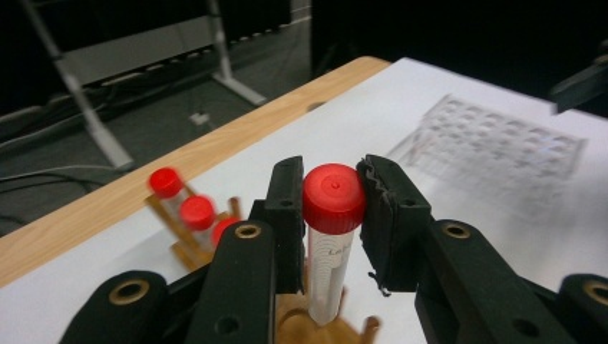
> The red screw cap at (165, 182): how wide, in centimeters? Reply in plain English.
The true width of the red screw cap at (165, 182) is 1.9 centimeters.
> What is the distance between the camera and the red screw cap at (165, 182), in centimeters? Reply in plain English.
The camera is separated from the red screw cap at (165, 182) by 20.5 centimeters.
